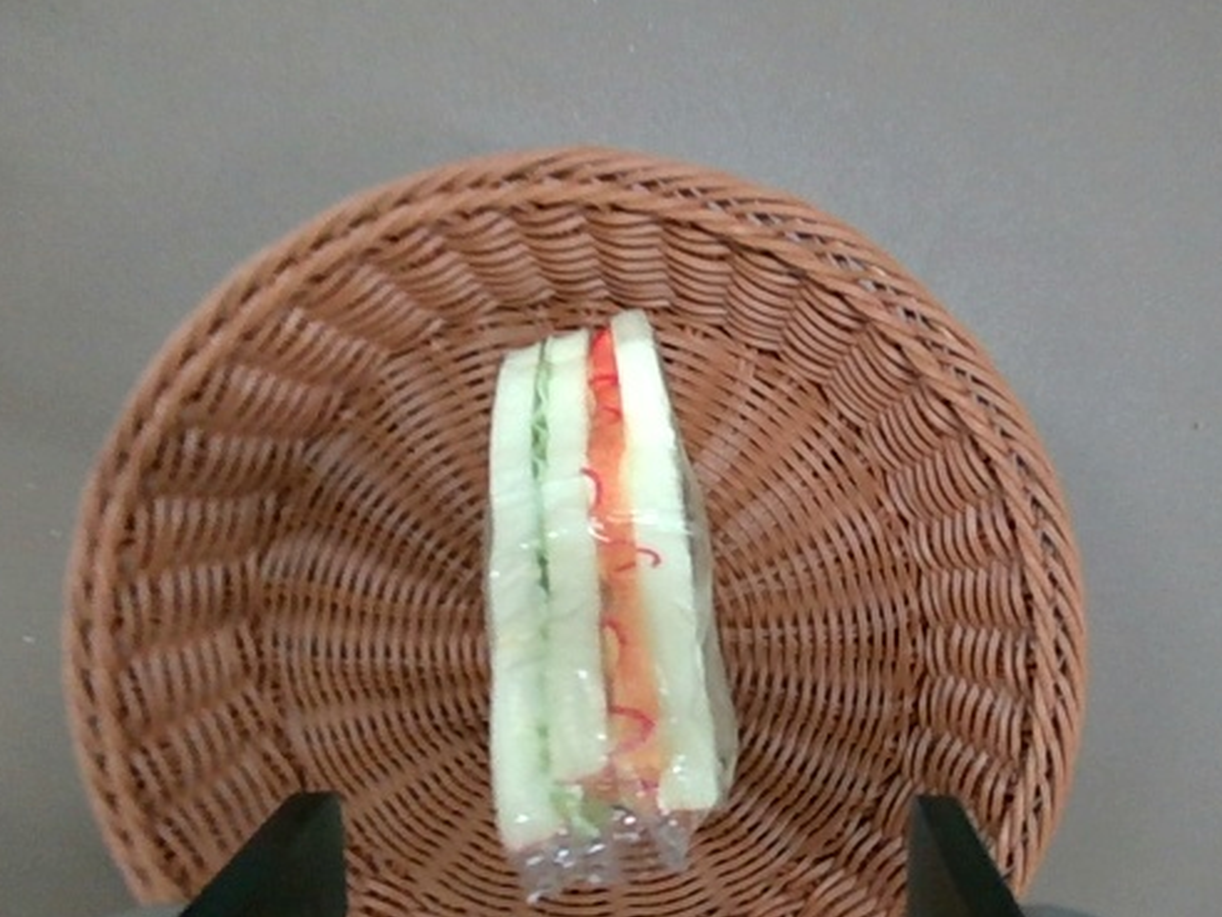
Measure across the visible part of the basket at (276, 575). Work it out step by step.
Actual size ≈ 28.6 cm
Edges: (68, 616), (1081, 616)
Size in pixels = 1081 - 68 = 1013 px
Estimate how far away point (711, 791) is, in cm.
20.4
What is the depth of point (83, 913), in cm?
33.7
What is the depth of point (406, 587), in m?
0.312
